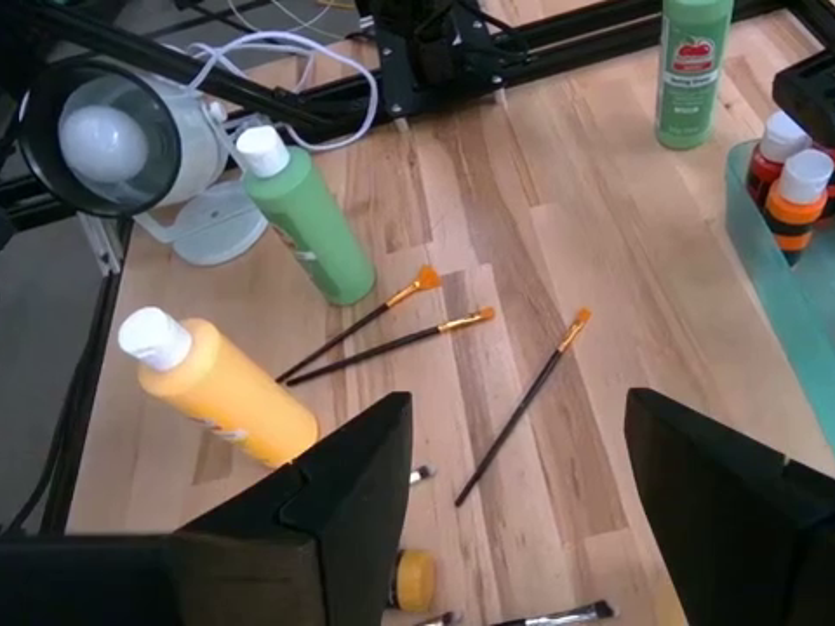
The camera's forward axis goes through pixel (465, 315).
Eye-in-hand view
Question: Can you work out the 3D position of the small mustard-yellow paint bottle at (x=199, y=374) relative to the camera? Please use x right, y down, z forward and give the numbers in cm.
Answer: (-15.2, 3.4, 30.7)

